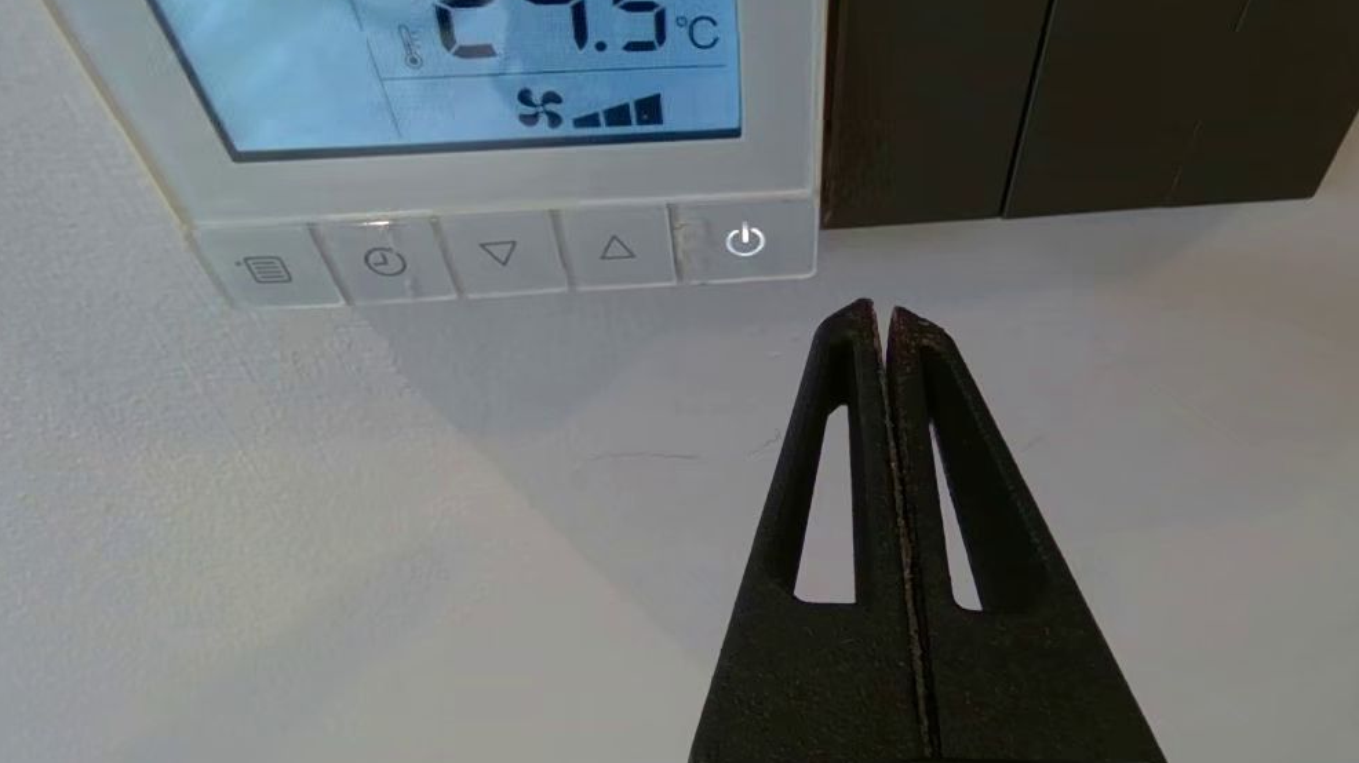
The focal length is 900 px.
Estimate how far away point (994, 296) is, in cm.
16.0
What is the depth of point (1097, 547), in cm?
22.4
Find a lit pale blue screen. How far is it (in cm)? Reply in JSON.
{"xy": [448, 7], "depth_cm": 10.1}
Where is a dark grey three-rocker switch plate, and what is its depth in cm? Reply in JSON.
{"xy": [1099, 19], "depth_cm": 11.8}
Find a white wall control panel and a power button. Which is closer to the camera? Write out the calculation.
White wall control panel: pixel (782, 19), depth ≈ 10.7 cm
Power button: pixel (743, 240), depth ≈ 13.0 cm
Comparison: 10.7 < 13.0
Closer: white wall control panel
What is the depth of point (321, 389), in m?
0.162
